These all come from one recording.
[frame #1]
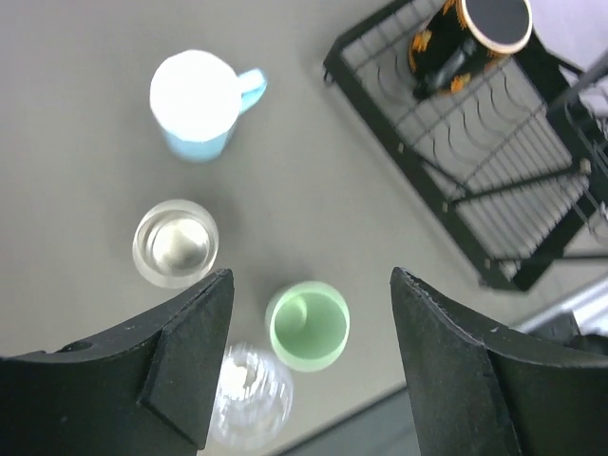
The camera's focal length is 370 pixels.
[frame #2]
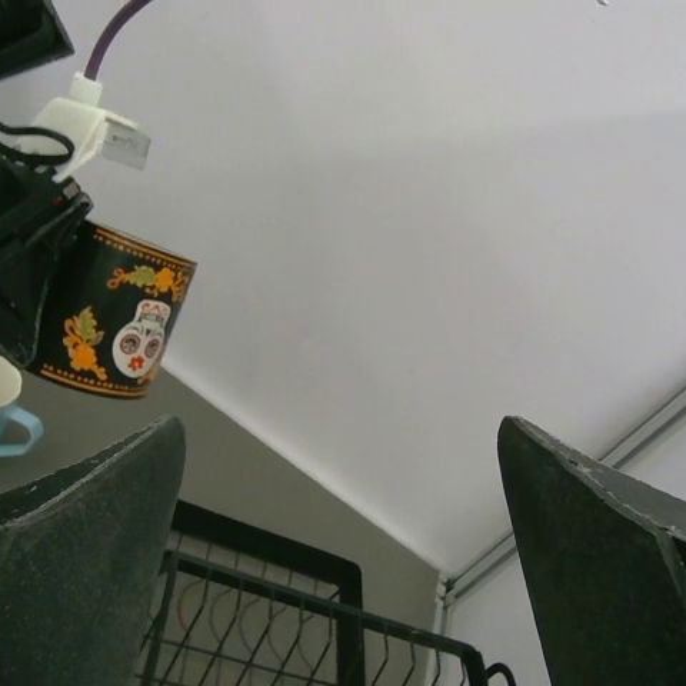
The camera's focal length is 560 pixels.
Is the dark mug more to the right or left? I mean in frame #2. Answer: left
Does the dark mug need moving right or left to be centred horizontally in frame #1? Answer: left
